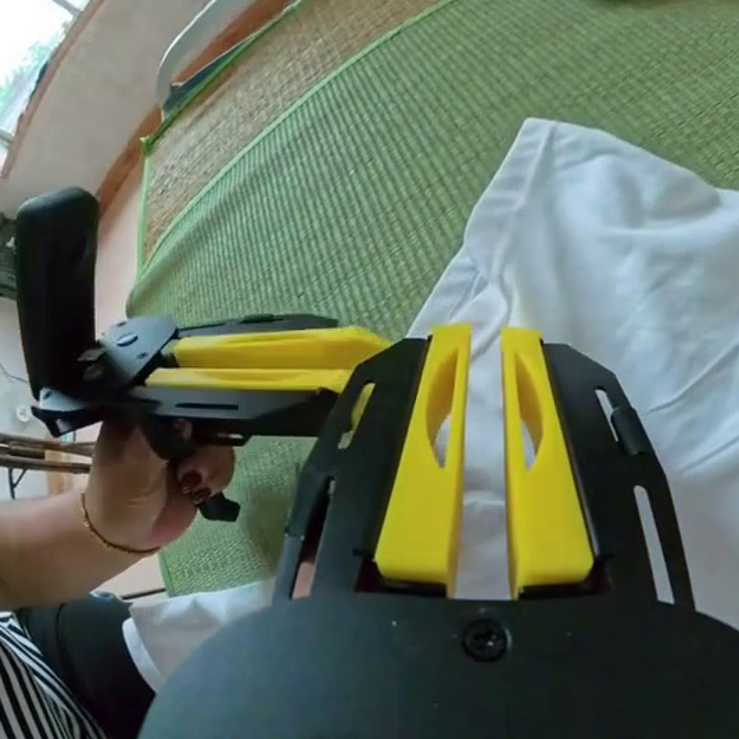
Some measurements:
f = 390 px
Prompt: At what distance from the camera does the point at <198, 286> appear? Roughly is fine.
Response: about 423 millimeters

Prompt: I want to know how far the point at <405, 519> is from the camera. Roughly is fine.
Response: about 69 millimeters

Prompt: Estimate the distance that separates the point at <637, 215> and the point at <696, 100>. Roughly is fine.
Response: about 114 millimeters

